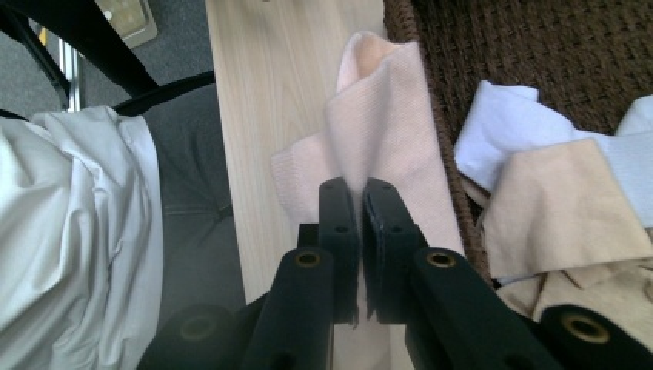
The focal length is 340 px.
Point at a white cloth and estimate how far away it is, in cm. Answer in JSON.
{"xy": [82, 227], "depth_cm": 31.4}
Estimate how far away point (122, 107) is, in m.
0.564
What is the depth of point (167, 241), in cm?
38.3
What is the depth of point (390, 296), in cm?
8.1
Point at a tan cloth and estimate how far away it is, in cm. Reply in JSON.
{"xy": [561, 222], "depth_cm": 20.9}
